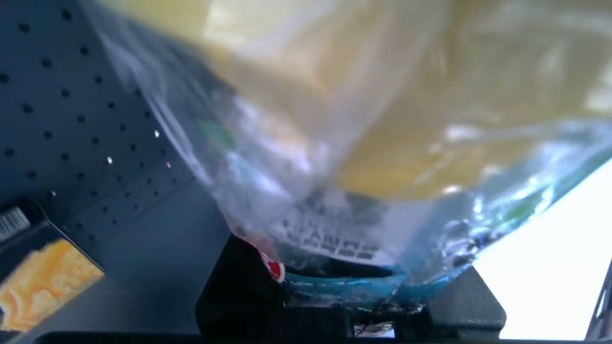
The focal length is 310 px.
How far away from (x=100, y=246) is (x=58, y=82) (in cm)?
17.9

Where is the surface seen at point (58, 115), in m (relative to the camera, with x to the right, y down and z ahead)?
(-0.179, -0.045, 0.229)

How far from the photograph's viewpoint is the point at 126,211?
33.2 cm

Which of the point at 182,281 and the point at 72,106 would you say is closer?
the point at 72,106

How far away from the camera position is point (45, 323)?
10.92 inches

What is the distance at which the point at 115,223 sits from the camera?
328 millimetres

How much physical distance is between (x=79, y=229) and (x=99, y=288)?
59 mm

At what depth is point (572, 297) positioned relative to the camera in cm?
44.9

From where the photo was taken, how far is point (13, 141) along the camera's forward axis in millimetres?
217

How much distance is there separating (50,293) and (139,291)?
0.068 metres

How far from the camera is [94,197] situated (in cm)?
29.3

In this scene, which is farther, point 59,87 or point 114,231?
point 114,231

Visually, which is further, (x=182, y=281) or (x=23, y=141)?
(x=182, y=281)

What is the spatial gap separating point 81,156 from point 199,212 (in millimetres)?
133

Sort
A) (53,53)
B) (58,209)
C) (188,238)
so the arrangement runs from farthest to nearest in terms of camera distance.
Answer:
1. (188,238)
2. (58,209)
3. (53,53)

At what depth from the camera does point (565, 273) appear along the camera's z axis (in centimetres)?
44.8

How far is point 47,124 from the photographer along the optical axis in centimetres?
22.6

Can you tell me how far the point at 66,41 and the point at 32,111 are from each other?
53 millimetres

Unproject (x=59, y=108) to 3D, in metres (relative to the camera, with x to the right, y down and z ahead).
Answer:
(-0.176, -0.049, 0.227)

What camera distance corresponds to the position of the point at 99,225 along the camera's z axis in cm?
31.4

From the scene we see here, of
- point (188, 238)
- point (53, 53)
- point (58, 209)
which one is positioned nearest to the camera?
point (53, 53)

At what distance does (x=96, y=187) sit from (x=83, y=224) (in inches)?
1.63

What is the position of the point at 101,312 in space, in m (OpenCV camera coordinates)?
(-0.184, 0.123, 0.286)
